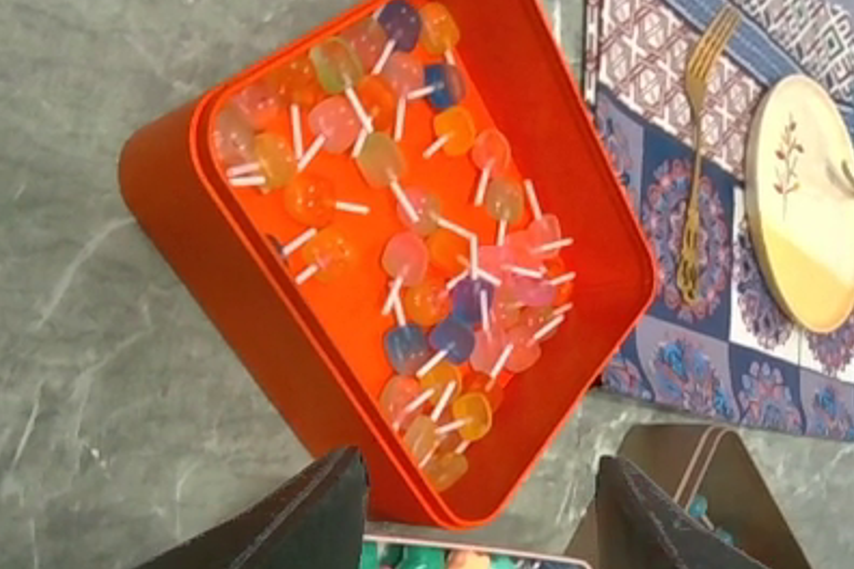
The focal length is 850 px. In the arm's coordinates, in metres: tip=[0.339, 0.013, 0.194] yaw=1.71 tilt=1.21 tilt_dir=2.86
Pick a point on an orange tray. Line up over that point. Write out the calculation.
Orange tray: pixel (309, 339)
Going straight down, the gripper lands at: (84, 475)
Gap right in the picture: about 0.048 m
Gap up in the picture: about 0.046 m
Picture right, in the arm's axes = (cos(yaw), sin(yaw)) = (cos(1.71), sin(1.71)) = (-0.139, 0.990)
Picture up, in the arm's axes = (-sin(yaw), cos(yaw)) = (-0.990, -0.139)
Move = gap right * picture right + gap up * picture up = 0.048 * (-0.139, 0.990) + 0.046 * (-0.990, -0.139) = (-0.052, 0.041) m
New position = tip + move = (0.339, 0.013) + (-0.052, 0.041) = (0.287, 0.054) m
Length of the move = sqrt((-0.052)^2 + 0.041^2) = 0.066 m
Lined up before moving (within 0.02 m)? 0.066 >= 0.02, so no
